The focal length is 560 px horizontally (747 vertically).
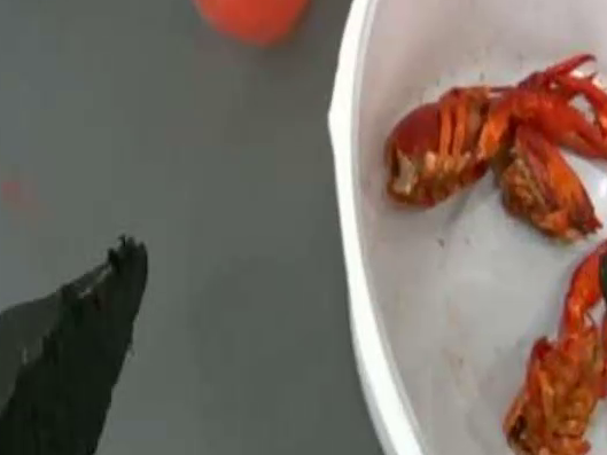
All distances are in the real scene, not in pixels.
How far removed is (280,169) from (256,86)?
0.03 m

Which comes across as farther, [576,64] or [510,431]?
[576,64]

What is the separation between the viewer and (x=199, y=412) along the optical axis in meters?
0.20

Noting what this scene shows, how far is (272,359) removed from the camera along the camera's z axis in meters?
0.21

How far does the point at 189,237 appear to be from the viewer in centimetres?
22.1

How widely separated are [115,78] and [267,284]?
91mm

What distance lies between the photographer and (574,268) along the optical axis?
235 mm

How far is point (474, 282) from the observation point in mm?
229

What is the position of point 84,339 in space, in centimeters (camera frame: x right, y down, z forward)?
(-3.7, 1.5, 9.7)

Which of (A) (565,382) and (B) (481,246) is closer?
(A) (565,382)

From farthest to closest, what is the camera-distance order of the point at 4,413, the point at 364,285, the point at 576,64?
the point at 576,64 → the point at 364,285 → the point at 4,413

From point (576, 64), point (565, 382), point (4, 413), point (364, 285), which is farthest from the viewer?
point (576, 64)

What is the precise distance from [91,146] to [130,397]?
78 millimetres

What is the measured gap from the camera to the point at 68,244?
8.44 inches

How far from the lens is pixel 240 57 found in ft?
0.81

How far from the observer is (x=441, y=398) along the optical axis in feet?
0.70

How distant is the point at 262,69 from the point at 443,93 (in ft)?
0.26

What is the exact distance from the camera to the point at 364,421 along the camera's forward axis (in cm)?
20.9

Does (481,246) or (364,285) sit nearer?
(364,285)

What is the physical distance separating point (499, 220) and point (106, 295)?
181 millimetres

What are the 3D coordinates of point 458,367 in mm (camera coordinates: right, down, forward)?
(62, 42, 218)

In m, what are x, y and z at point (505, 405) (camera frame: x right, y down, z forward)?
(0.081, 0.053, 0.216)

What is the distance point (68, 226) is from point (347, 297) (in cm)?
10.9
